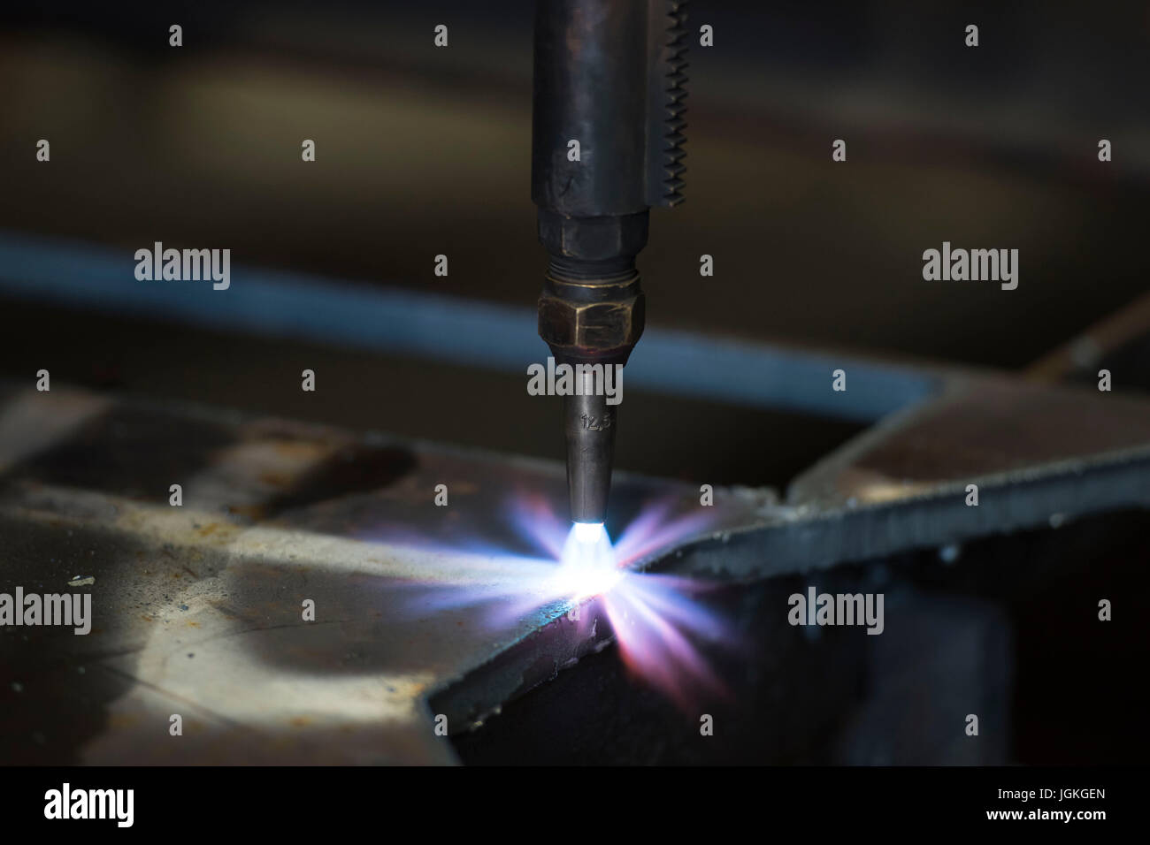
the torch nozzle located at (x=589, y=455) longest dimension: 0.04 meters
length of the brass hex nut located at (x=591, y=324): 0.03 meters
depth at the torch nozzle located at (x=589, y=455): 0.64 meters
